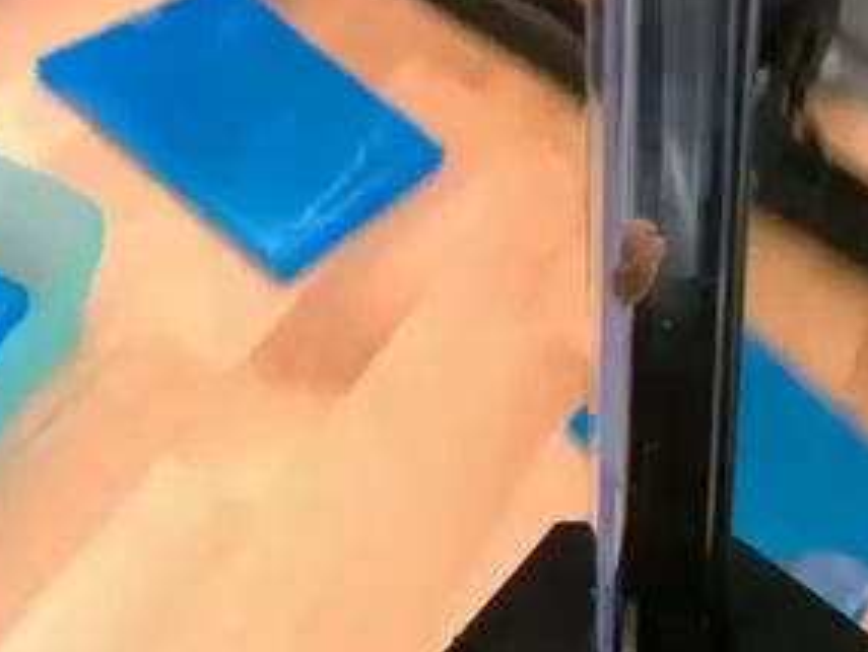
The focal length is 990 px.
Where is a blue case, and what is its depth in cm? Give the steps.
Location: (202, 83)
Edges: (129, 19), (366, 219)
Span in the image = √((366 - 129)² + (219 - 19)²) = 310 px
Real span ≈ 17.9 cm
Distance = focal length × real span / span in the image = 990 × 17.9 / 310 = 57.2 cm
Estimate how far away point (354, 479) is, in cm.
45.6
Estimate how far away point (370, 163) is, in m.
0.560
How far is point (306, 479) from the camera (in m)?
0.447
